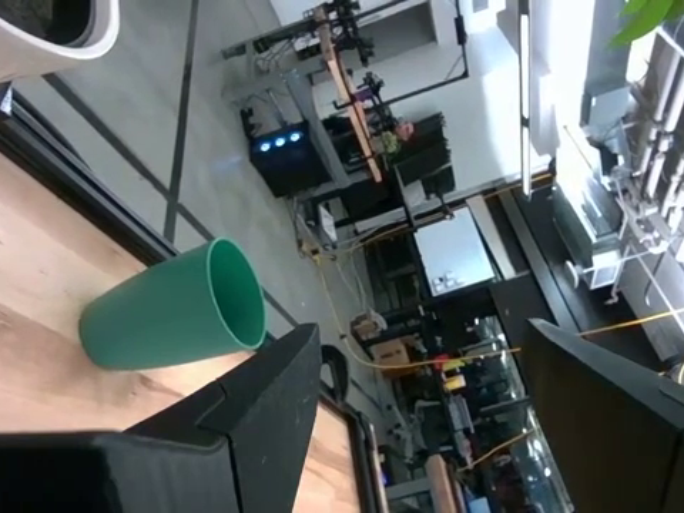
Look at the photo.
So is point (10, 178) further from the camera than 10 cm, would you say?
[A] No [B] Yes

[B]

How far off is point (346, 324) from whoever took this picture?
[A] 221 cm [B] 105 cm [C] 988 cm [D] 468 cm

[D]

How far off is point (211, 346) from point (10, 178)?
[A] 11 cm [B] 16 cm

[B]

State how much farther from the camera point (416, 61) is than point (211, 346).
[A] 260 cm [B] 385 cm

[B]

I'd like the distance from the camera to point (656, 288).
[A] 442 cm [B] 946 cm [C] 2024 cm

[A]

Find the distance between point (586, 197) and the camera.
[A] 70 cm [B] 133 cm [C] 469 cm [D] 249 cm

[C]

